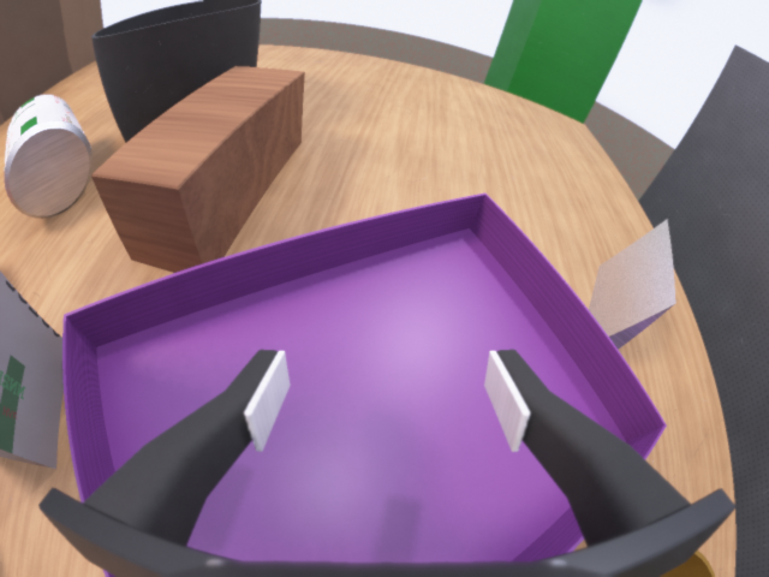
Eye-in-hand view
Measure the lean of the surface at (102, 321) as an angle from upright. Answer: 0°
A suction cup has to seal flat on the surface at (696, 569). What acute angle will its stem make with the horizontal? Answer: 4°
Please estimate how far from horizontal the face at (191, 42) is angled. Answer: 89°
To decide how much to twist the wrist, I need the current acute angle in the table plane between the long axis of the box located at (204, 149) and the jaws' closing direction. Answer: 81°
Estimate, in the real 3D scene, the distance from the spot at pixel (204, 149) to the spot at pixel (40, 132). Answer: 15 centimetres
